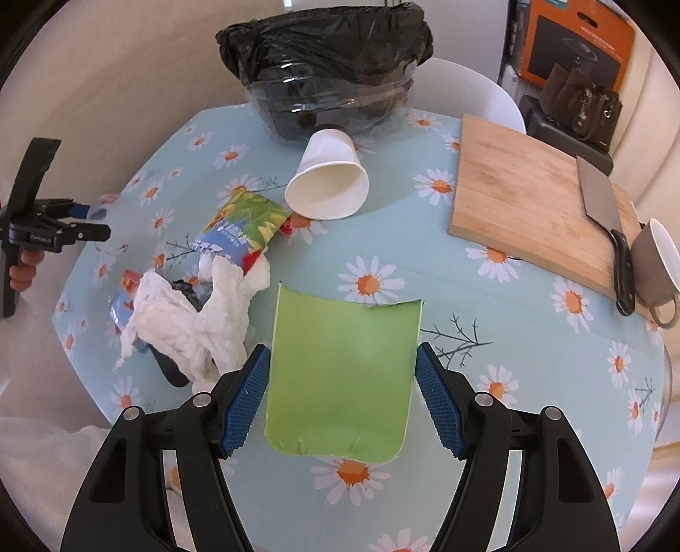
the point at [448, 104] ↔ the bin at [323, 77] distance: 30 centimeters
the point at [490, 189] ↔ the green cup at [340, 369] distance: 25 centimeters
depth at the point at [253, 172]: 31 centimeters
